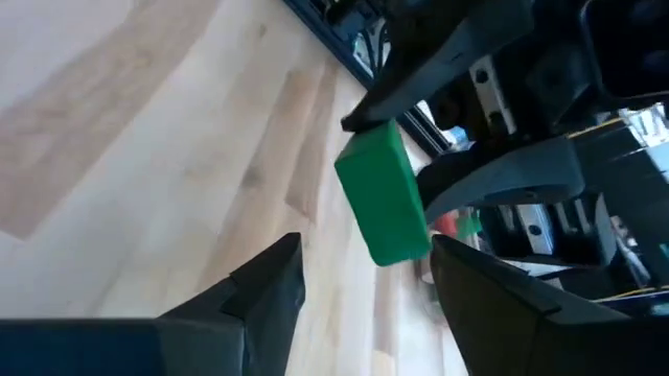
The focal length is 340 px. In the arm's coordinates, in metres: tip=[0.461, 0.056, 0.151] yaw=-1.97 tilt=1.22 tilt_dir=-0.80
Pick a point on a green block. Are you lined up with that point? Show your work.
Green block: at (389, 241)
Where the gripper would land if it went straight down: (165, 340)
Gap right in the image ≈ 0.013 m
Gap up in the image ≈ 0.009 m
Image right, in the arm's axes = (cos(yaw), sin(yaw)) = (cos(-1.97), sin(-1.97)) = (-0.389, -0.921)
Image up, in the arm's axes = (-sin(yaw), cos(yaw)) = (0.921, -0.389)
Move = gap right · image right + gap up · image up = 0.013 · (-0.389, -0.921) + 0.009 · (0.921, -0.389) = (0.003, -0.015) m
Target = tip + move = (0.461, 0.056) + (0.003, -0.015) = (0.464, 0.041) m
Length of the move = √(0.003² + (-0.015)²) = 0.015 m
Lined up (within 0.02 m)? 0.015 < 0.02, so yes
